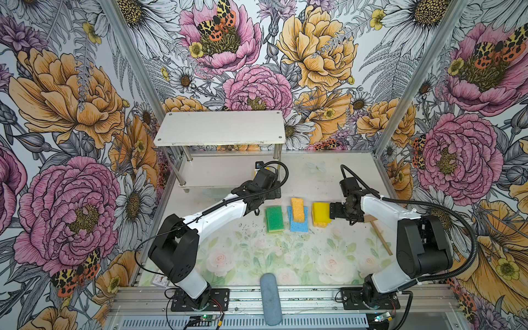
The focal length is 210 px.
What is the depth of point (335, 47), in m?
0.861
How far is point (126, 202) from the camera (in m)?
0.830
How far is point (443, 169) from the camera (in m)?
0.818
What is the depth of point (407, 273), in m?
0.484
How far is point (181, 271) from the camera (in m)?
0.456
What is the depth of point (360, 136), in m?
1.212
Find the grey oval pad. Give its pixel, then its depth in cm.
(268, 285), 75.7 cm
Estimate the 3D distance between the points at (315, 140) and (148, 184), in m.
0.902
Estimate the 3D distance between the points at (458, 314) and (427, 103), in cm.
81.7
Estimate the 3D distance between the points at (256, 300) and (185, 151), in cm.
74.7
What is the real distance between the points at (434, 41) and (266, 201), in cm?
96.1
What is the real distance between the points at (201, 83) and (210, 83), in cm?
3.8
